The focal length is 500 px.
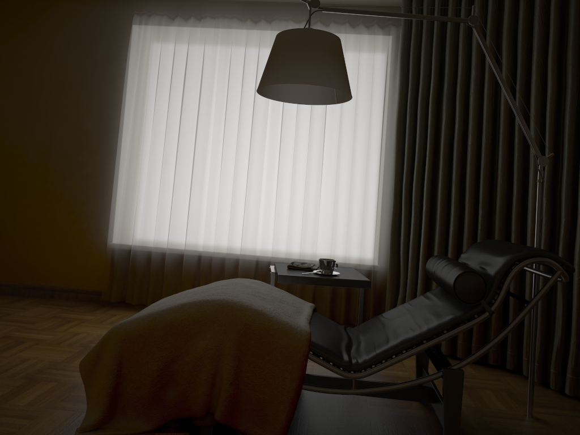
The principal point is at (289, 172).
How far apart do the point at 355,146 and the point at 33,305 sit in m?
2.67

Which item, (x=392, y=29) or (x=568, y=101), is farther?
(x=392, y=29)

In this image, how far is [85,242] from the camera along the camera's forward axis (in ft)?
13.0

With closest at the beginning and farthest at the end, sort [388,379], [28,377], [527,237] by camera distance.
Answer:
[28,377]
[388,379]
[527,237]

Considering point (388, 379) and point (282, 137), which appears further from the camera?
point (282, 137)

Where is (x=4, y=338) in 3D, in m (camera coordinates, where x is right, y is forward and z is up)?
(-1.65, 2.88, -0.96)

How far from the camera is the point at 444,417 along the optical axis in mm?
1809

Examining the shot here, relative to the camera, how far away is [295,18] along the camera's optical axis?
3940 mm

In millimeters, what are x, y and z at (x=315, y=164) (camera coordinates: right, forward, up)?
(194, 3766, 60)

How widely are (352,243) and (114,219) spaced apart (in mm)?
1839

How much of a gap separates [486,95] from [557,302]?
4.18 ft

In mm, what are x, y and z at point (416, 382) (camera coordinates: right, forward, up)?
(468, 1849, -775)

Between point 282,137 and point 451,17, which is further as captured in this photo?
point 282,137

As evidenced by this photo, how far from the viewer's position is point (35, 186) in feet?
13.2

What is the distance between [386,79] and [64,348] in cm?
277

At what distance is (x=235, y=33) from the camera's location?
3.88 m

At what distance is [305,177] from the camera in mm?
3781

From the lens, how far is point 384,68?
12.4 ft

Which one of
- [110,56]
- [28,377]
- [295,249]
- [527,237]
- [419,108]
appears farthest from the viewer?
[110,56]

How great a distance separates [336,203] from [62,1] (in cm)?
279

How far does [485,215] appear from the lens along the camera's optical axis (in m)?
3.08

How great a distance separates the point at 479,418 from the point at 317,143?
2122mm

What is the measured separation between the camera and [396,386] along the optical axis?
1.86 meters
